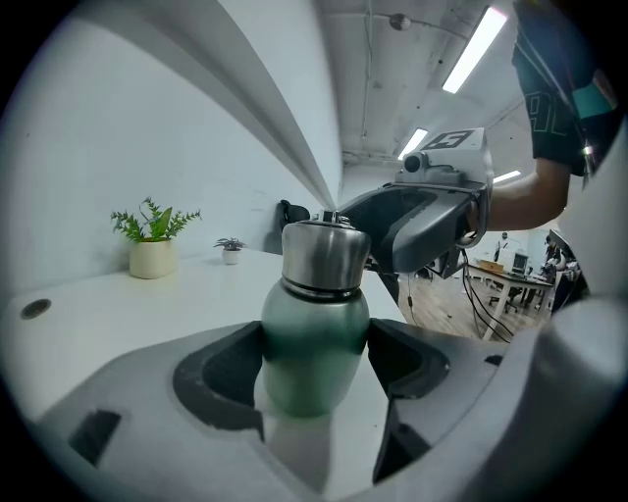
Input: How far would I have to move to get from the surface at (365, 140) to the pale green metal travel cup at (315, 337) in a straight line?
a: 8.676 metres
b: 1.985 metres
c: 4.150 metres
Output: c
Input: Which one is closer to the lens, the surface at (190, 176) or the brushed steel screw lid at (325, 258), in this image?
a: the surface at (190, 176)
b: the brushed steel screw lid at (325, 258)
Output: b
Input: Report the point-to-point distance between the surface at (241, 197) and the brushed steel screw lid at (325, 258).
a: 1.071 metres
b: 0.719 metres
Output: b
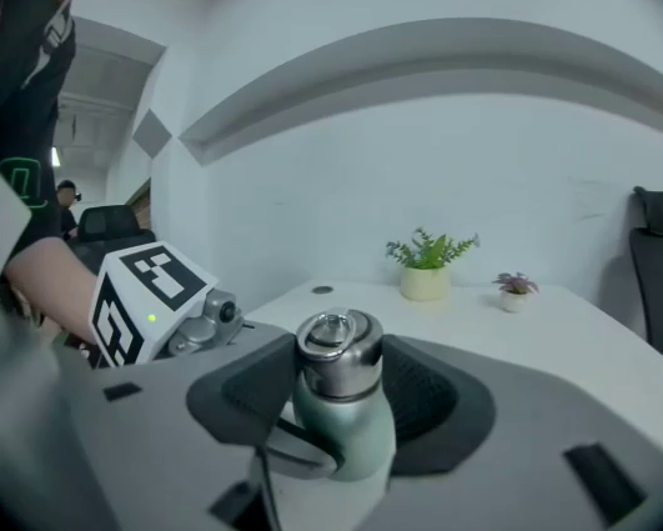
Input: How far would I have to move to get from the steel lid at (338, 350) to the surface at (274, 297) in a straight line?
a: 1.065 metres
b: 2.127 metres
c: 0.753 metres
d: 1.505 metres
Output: c
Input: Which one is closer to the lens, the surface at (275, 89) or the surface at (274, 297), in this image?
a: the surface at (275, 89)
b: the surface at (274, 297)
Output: a
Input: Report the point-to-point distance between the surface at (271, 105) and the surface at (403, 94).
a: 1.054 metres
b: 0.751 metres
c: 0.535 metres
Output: c
